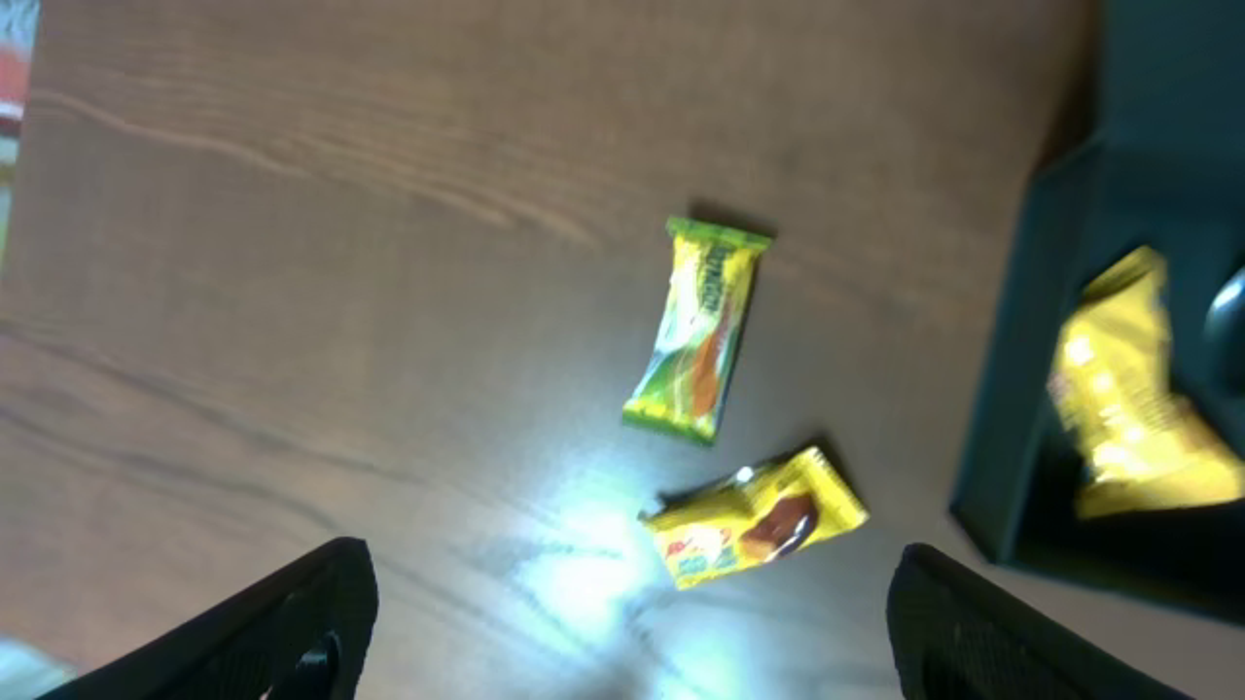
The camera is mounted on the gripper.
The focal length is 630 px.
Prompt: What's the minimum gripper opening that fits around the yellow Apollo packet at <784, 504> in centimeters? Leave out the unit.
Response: 5.2

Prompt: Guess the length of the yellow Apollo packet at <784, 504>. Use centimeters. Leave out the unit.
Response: 10.7

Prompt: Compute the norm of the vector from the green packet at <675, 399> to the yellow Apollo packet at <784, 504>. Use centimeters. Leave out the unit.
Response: 8.2

